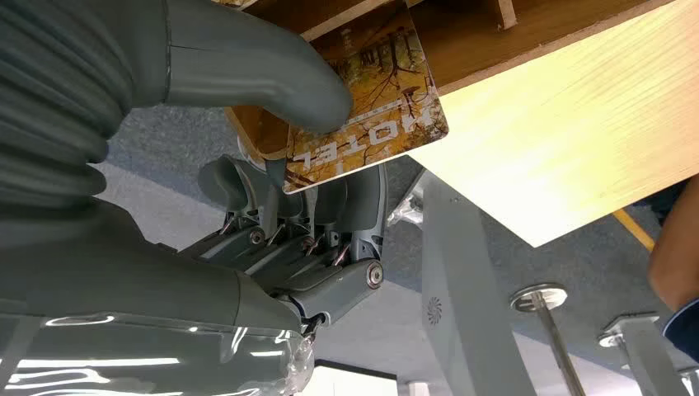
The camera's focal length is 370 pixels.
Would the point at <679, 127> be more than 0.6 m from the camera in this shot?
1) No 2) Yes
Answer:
1
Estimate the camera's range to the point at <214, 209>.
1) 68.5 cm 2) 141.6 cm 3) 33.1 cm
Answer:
2
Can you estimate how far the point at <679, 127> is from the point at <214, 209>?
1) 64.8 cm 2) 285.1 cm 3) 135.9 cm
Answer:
3
